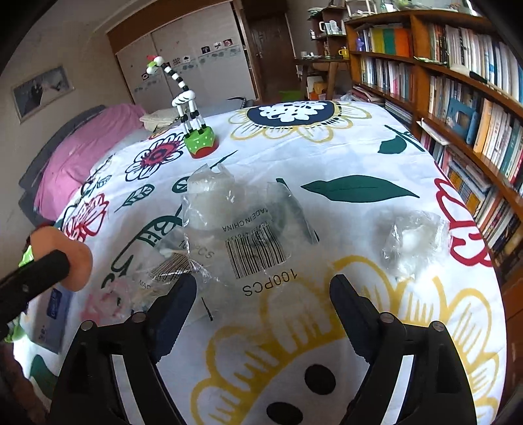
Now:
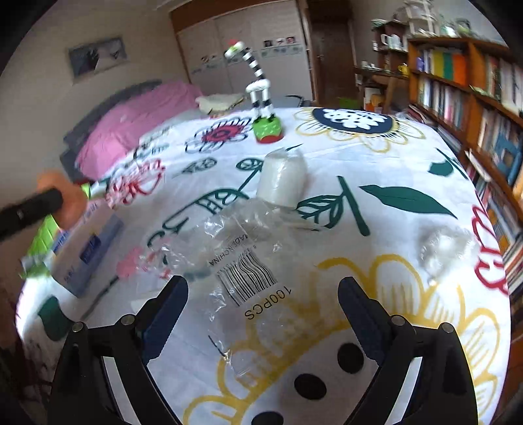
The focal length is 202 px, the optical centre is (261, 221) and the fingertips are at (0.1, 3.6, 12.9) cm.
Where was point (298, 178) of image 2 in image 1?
[226, 196]
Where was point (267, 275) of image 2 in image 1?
[213, 308]
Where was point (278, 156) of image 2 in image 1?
[200, 176]
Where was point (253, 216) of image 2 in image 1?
[185, 248]
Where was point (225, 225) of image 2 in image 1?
[165, 258]
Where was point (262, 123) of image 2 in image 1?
[193, 137]
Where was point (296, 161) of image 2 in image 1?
[219, 177]
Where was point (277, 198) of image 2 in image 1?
[206, 223]
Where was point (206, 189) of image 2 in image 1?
[145, 221]
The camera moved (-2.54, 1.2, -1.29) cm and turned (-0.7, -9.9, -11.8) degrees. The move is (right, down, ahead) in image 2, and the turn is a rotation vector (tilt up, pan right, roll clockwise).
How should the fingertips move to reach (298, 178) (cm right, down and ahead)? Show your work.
Same point in image 1: (226, 196)
Lens distortion: small
With the camera's turn undone = (226, 196) rotated by (0.7, 9.9, 11.8) degrees = (267, 191)
Parallax in x = 267 - 298 = -31 px
Pixels from centre = 267 - 261 = 6 px
Depth = (focal length * move right - pixels from centre * move ahead) / parallax = (202 * (-2.54) - 6 * (-1.29)) / (-31) = (-513.08 - (-7.74)) / (-31) = -505.34 / (-31) = 16.3 cm
Right of the camera: about 3.1 cm
Down from the camera: about -3.6 cm
From the fingertips = (right, down, depth) - fingertips = (3.1, -3.6, 16.3) - (0.1, 3.6, 12.9) = (3.0, -7.2, 3.4) cm
Between the fingers? no
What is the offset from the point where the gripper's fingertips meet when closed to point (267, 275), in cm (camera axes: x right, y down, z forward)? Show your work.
Same point in image 1: (213, 308)
Lens distortion: too large to triangulate
Depth: about 14.6 cm
Right of the camera = (x - centre x) * depth / focal length = (267 - 261) * 14.6 / 202 = 0.4 cm
Down from the camera = (y - centre y) * depth / focal length = (275 - 221) * 14.6 / 202 = 3.9 cm
From the fingertips = (right, down, depth) - fingertips = (0.4, 3.9, 14.6) - (0.1, 3.6, 12.9) = (0.3, 0.3, 1.7) cm
Between the fingers? no
